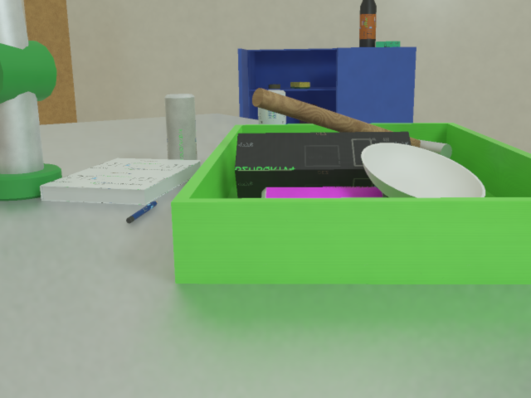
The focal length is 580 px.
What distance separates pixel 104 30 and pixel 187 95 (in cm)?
367.6

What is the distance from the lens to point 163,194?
2.821ft

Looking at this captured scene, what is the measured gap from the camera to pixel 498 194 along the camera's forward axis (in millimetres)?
795

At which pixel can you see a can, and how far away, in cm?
(181, 126), 102.1 cm

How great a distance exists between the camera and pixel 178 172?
3.025ft

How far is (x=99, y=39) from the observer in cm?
438.4

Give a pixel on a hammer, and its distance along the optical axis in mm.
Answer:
[329, 118], 813 mm

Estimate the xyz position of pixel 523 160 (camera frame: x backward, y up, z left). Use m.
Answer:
(-0.709, 0.047, -0.315)

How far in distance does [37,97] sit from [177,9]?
360.7cm

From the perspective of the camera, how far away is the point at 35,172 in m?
0.865

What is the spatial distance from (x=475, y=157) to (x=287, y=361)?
2.027ft

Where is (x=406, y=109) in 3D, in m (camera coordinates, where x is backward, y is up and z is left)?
(-2.629, 0.404, -0.636)

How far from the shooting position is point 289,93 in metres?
2.909

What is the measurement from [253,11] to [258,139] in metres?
3.662

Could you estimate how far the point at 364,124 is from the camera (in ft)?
2.809

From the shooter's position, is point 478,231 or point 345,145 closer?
point 478,231

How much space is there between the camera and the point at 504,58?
4.013m

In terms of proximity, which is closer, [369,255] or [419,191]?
[369,255]

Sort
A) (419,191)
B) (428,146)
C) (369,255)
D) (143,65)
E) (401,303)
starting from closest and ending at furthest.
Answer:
(401,303) → (369,255) → (419,191) → (428,146) → (143,65)
